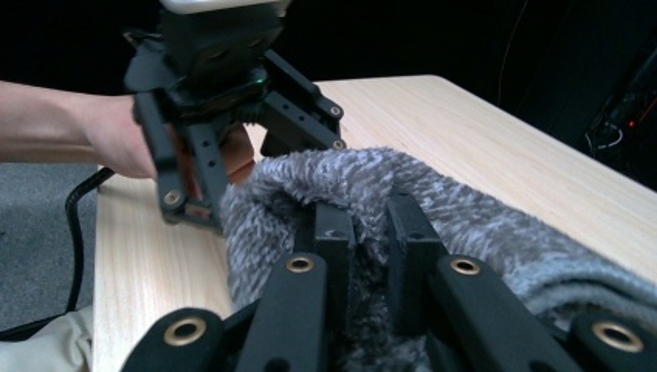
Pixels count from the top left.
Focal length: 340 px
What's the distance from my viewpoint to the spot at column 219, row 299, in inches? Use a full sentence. In this image, the depth of the spot at column 219, row 299 is roughly 9.2 in.
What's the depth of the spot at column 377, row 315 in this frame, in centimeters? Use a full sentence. The spot at column 377, row 315 sits 8.6 cm from the camera.
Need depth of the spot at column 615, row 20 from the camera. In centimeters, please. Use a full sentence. The spot at column 615, row 20 is at a depth of 120.3 cm.
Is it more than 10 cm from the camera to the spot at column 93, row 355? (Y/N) Y
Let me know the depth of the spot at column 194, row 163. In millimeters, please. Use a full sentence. From where the picture was taken, the spot at column 194, row 163 is about 156 mm away.
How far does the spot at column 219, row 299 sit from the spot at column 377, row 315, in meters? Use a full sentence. The actual distance between the spot at column 377, row 315 and the spot at column 219, row 299 is close to 0.179 m.
